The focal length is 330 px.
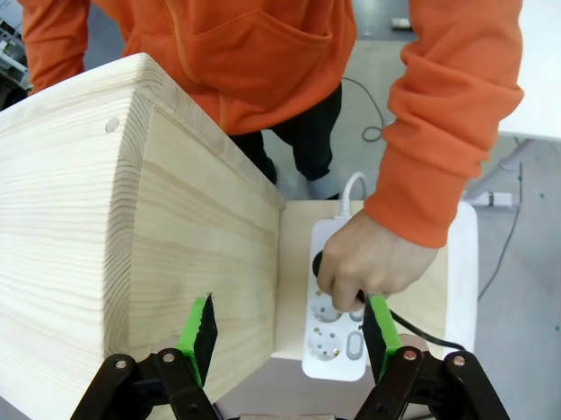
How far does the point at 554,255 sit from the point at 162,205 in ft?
5.183

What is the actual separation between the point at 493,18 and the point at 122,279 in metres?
0.263

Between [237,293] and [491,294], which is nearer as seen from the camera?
[237,293]

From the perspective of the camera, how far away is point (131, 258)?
0.134 metres

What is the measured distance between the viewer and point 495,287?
3.634 feet

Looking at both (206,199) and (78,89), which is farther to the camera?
(206,199)

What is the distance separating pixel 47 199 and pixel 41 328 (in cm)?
6.5

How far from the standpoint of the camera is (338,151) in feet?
4.525

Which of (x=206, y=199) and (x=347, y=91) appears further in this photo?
(x=347, y=91)

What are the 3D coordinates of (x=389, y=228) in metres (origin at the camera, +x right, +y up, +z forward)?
(0.082, -0.014, 0.235)

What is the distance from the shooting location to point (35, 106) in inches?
5.93

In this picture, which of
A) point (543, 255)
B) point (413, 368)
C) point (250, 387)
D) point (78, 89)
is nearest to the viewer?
point (413, 368)

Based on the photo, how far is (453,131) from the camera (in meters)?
0.192

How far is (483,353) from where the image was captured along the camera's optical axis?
105.3cm

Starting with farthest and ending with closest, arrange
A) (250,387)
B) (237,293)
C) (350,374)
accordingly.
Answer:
(250,387) → (350,374) → (237,293)

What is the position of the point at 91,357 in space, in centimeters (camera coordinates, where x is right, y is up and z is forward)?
(-8.1, -6.2, 11.2)

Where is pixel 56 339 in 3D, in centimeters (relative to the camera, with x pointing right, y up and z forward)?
(-10.6, -6.0, 11.8)

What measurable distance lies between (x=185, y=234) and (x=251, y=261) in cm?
12.6

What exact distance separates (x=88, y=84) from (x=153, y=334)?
0.132m

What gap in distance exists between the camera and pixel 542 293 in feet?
3.419

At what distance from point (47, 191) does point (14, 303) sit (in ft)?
0.220

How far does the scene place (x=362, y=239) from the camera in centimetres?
24.8

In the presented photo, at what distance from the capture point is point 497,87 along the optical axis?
0.173 m
